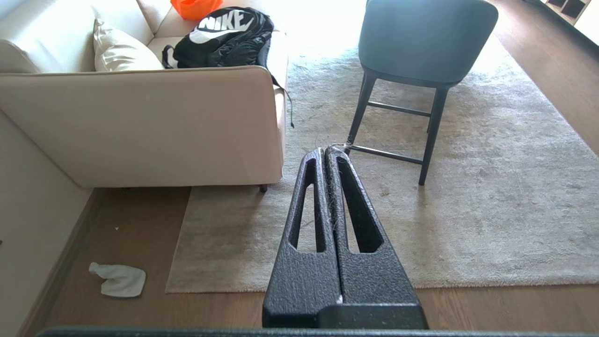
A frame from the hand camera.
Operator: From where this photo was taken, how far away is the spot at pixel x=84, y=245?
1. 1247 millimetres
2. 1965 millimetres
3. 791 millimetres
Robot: 1
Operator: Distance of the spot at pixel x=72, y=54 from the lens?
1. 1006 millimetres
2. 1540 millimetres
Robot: 1
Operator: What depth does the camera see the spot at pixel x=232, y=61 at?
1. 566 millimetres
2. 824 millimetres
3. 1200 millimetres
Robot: 3
